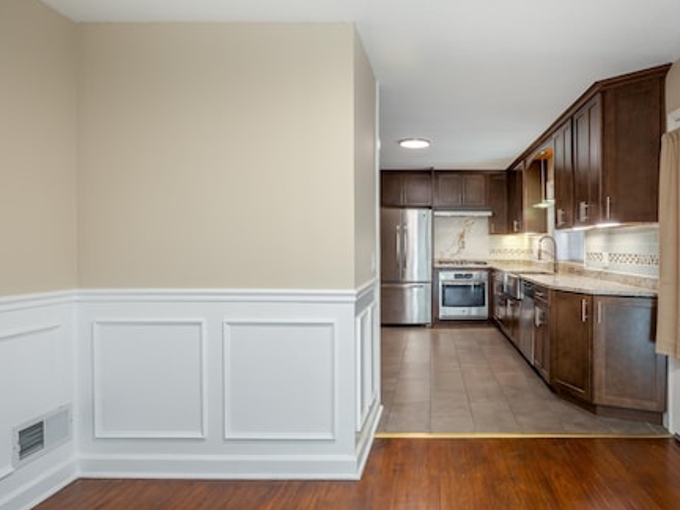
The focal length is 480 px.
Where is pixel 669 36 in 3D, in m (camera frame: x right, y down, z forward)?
(1.78, -1.18, 2.44)

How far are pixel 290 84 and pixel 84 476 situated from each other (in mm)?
2260

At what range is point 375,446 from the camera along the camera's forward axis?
2789 mm

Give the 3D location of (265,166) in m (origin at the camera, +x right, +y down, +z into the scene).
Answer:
(-0.37, -0.45, 2.52)

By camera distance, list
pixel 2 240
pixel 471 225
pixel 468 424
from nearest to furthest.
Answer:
pixel 2 240 < pixel 468 424 < pixel 471 225

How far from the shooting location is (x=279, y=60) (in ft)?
8.27

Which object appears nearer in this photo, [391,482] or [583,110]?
[391,482]

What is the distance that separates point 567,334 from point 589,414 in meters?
0.57

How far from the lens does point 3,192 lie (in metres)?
2.25

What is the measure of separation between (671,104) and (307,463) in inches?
118

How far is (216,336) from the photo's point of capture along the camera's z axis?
254cm

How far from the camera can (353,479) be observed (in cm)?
240

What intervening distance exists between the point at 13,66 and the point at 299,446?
2164mm

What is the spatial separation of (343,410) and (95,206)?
164cm

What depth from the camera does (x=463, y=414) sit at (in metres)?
3.22

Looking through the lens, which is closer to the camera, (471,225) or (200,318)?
(200,318)

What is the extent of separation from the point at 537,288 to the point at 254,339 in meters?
2.63

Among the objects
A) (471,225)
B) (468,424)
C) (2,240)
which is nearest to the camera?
(2,240)

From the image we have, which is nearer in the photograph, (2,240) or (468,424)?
(2,240)

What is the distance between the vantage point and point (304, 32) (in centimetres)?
251

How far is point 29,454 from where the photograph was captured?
2.36m

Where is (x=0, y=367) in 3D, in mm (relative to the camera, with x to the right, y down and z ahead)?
(-1430, 484, 2240)

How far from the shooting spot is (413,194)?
22.9ft
